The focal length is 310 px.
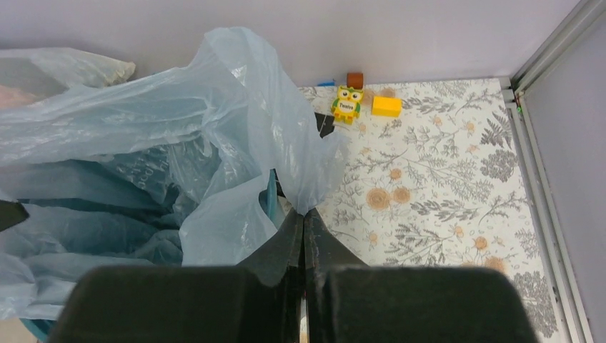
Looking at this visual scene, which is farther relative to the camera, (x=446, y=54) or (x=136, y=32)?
(x=446, y=54)

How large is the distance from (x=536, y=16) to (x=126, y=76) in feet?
2.191

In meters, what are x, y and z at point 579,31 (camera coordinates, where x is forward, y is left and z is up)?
(0.461, -0.413, 0.216)

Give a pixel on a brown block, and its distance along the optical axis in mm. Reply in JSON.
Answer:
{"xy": [354, 79], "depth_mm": 580}

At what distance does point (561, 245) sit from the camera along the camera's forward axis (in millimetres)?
485

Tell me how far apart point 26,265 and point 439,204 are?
0.515 m

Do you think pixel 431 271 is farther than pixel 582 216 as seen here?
No

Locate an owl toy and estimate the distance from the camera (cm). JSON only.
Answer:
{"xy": [348, 105], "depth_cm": 57.3}

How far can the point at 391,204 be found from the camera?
0.523m

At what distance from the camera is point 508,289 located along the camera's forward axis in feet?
0.103

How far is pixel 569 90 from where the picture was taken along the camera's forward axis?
49.3 centimetres

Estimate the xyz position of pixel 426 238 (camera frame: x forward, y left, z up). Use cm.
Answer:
(50.0, -19.5, -10.3)

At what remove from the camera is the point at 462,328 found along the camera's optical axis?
29mm

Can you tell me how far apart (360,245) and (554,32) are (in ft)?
1.532

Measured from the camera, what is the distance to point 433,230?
503 mm

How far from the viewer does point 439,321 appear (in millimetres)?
29

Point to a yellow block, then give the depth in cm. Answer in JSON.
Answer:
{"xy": [386, 106], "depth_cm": 56.1}

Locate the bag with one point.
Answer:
(143, 143)

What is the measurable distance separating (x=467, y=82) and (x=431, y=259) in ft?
1.134

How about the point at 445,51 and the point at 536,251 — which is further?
the point at 445,51

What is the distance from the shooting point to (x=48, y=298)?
201mm
